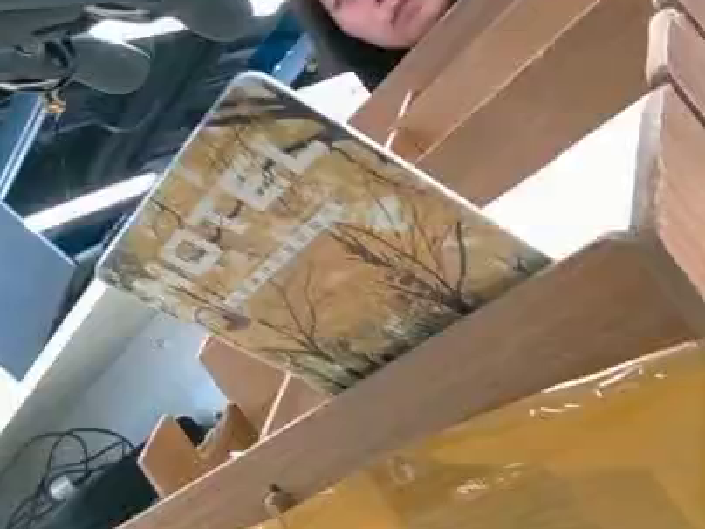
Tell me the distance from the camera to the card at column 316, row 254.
4 inches
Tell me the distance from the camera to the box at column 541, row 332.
4 inches
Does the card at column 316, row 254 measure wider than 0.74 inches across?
Yes
